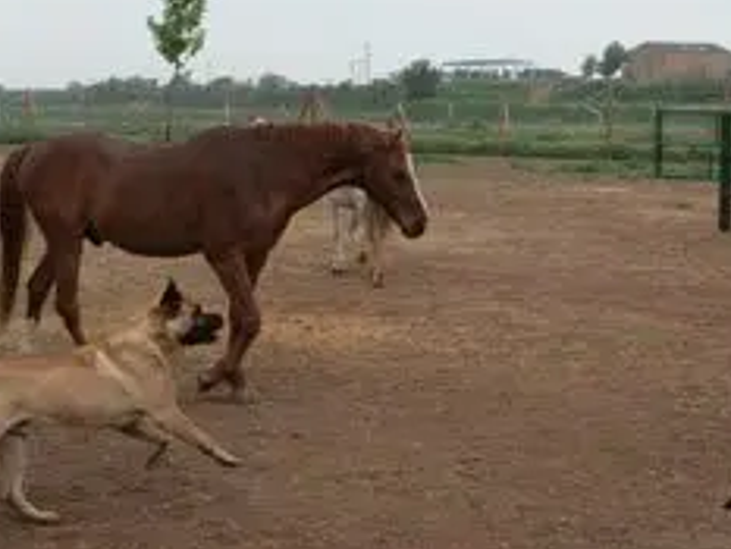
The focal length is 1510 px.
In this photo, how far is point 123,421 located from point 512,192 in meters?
18.2

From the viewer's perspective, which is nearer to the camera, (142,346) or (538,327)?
(142,346)

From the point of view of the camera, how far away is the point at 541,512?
19.9ft

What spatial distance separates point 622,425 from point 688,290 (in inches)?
213

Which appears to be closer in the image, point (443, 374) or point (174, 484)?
point (174, 484)

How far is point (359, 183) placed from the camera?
8953 mm

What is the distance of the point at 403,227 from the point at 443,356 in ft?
3.80

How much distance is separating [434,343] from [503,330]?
2.36ft

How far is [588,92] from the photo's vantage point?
71420mm

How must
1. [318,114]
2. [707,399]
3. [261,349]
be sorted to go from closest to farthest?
[707,399]
[261,349]
[318,114]

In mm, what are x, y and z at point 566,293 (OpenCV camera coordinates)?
(1692, 158, 12591)

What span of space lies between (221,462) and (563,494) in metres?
1.46

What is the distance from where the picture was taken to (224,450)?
7006mm

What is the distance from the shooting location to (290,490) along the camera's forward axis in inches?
255

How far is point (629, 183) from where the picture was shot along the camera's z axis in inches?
1032

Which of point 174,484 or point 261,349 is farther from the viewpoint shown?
point 261,349

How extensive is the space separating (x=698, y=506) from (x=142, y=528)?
2.24 meters

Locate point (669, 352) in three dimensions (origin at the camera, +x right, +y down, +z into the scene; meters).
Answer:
(1.99, 0.51, 9.74)

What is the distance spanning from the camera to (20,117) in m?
70.2

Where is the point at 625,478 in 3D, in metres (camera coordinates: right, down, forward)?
(1.15, 0.90, 6.59)

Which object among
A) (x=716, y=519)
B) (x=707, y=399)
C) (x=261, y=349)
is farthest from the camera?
(x=261, y=349)

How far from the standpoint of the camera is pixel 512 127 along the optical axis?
167ft

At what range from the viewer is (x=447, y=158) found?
35.0 metres
